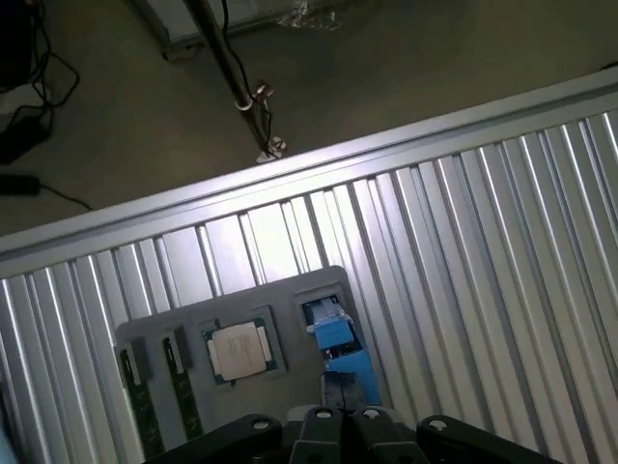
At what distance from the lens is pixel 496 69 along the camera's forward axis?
1.176m

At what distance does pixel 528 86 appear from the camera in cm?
117.1

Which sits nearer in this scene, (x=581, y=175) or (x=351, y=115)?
(x=581, y=175)

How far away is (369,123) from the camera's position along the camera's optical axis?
115.3cm

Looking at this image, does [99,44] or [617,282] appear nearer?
[617,282]

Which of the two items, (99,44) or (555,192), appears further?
(99,44)

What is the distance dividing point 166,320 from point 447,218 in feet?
0.856

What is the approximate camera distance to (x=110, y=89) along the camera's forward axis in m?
1.189

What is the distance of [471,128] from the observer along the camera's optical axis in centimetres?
34.5

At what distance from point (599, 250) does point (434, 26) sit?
1094 mm

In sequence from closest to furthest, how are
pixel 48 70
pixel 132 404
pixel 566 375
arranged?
pixel 132 404 < pixel 566 375 < pixel 48 70

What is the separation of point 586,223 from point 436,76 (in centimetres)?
97.5

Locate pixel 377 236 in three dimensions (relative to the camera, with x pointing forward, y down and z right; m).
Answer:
(0.337, 0.000, 0.061)

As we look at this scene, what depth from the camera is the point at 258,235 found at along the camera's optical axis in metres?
0.337

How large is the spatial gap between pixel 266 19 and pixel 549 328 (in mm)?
1098

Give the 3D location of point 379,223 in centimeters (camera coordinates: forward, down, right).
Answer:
(33.8, -1.1, 6.3)

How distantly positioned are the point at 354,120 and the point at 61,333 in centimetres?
99.8

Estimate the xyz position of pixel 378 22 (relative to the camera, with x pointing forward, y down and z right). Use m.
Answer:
(1.183, -0.671, 0.219)

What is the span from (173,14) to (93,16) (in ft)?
1.172

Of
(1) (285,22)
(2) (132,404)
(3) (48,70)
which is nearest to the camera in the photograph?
(2) (132,404)

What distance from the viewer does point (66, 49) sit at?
1.199 metres

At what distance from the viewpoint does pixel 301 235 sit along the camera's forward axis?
33.7 centimetres

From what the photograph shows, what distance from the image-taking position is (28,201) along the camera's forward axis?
116.5 cm
